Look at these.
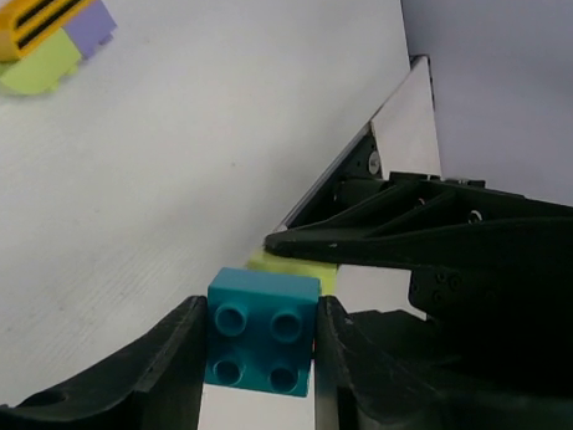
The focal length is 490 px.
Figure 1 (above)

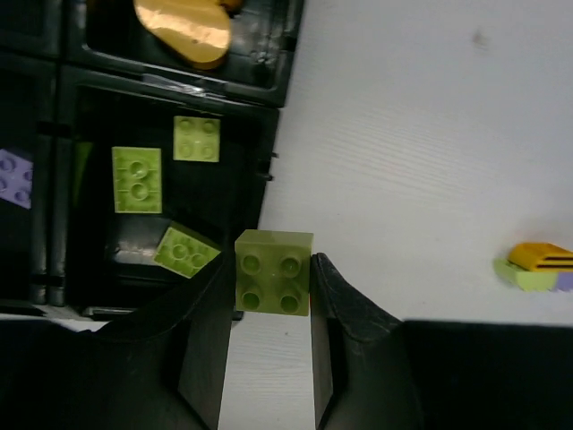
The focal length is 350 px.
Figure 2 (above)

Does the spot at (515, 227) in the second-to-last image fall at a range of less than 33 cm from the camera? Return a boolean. True
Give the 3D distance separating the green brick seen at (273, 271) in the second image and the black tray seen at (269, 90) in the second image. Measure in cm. 11.1
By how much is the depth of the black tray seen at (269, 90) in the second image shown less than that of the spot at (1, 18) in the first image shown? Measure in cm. 5.9
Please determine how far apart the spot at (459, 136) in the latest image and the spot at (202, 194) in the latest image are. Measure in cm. 23.2
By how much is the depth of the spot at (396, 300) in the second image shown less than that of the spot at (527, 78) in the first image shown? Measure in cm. 33.3
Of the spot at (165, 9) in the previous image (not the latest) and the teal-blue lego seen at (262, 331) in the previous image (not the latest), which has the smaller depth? teal-blue lego seen at (262, 331) in the previous image (not the latest)
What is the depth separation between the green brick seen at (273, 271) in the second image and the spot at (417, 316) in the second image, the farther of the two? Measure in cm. 21.4
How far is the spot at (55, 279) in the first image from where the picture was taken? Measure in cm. 31.6
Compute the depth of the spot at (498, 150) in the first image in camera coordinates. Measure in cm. 76.9
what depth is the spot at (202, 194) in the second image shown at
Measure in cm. 28.1
